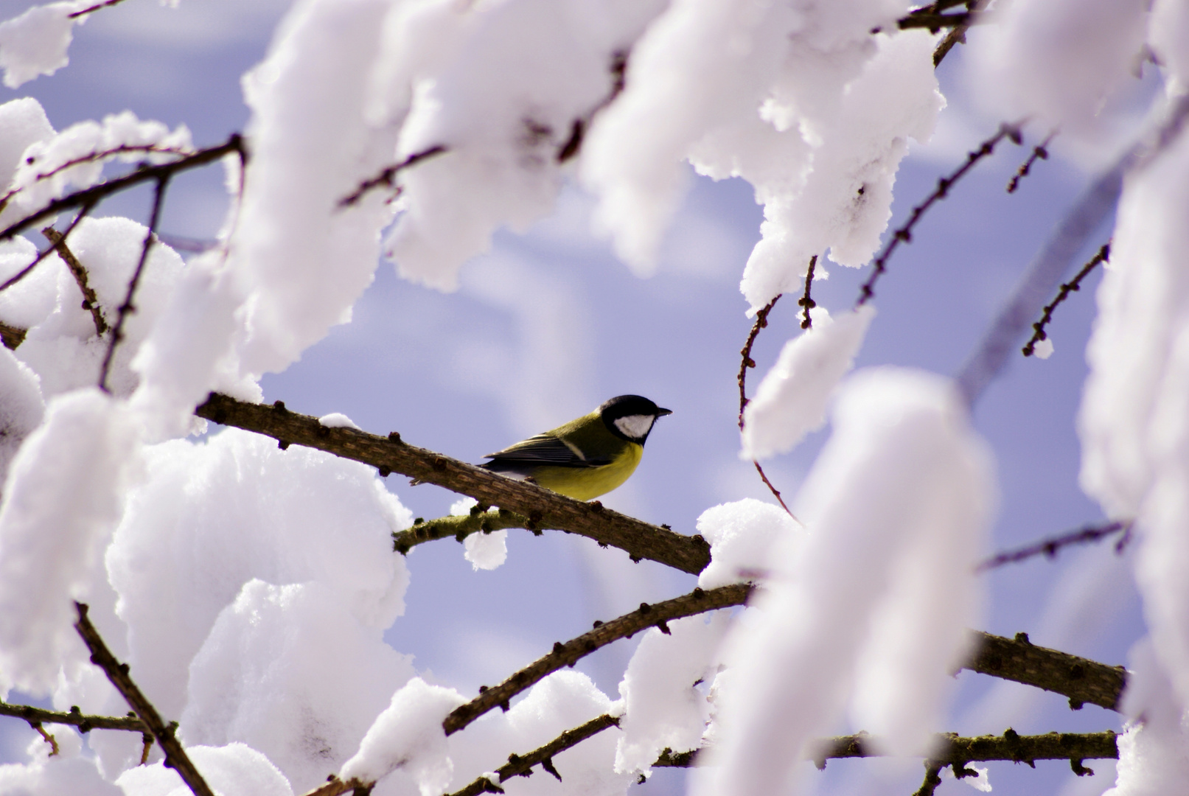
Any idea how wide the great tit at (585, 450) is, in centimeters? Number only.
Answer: 4.7
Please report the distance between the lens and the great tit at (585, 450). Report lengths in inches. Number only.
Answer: 25.5
